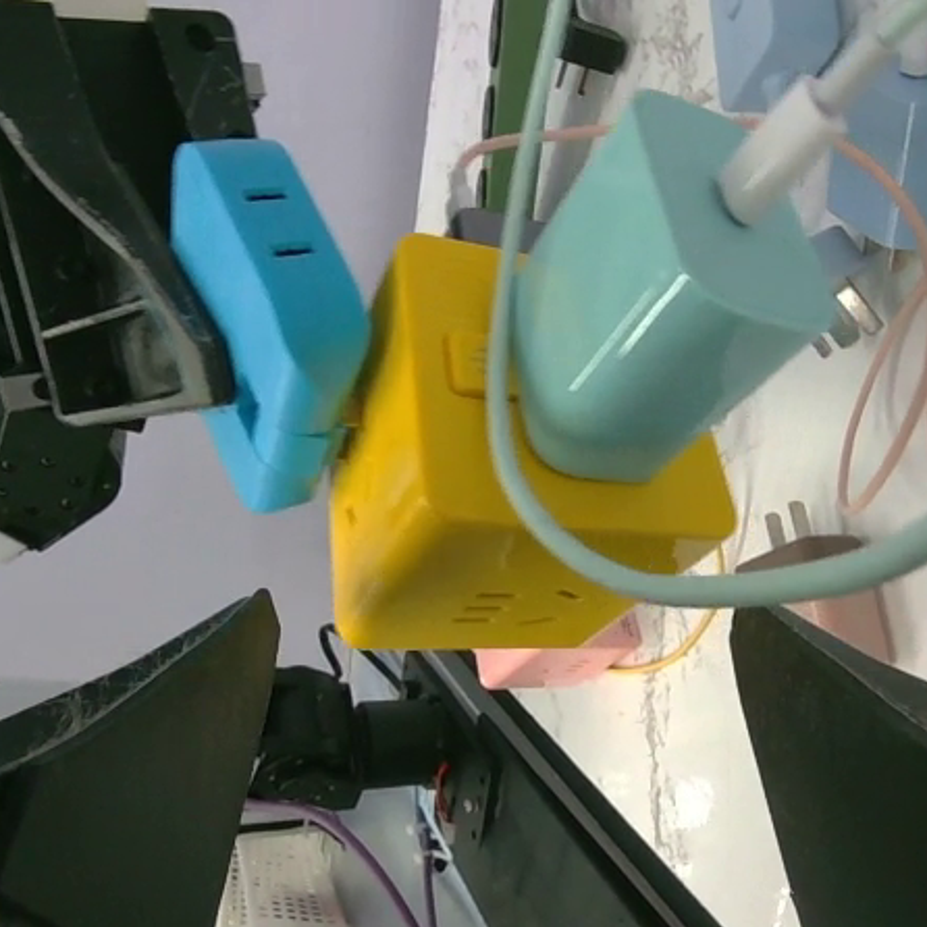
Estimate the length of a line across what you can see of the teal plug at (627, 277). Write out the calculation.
Actual span ~ 3.9 cm
Endpoints: (563, 200), (734, 404)
Span in the image = sqrt((734 - 563)**2 + (404 - 200)**2) = 266 px
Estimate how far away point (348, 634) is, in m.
0.16
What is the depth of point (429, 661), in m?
0.65
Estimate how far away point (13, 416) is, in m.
0.29
